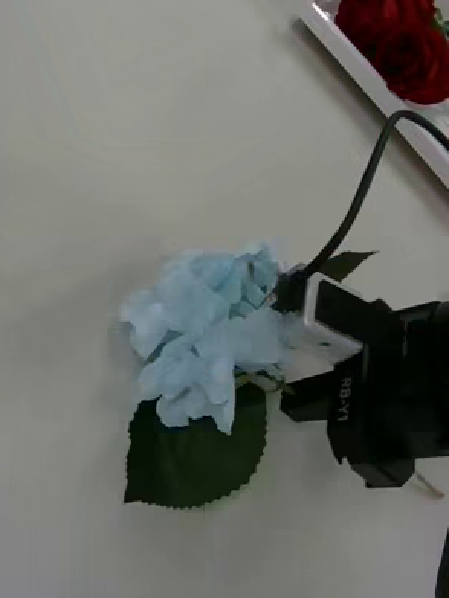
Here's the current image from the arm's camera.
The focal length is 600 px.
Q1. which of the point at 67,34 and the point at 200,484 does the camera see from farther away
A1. the point at 67,34

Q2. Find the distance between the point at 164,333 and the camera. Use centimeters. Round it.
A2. 39 cm

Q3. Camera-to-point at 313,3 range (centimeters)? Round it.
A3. 64 cm

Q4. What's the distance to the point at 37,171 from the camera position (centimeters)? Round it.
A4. 42 cm

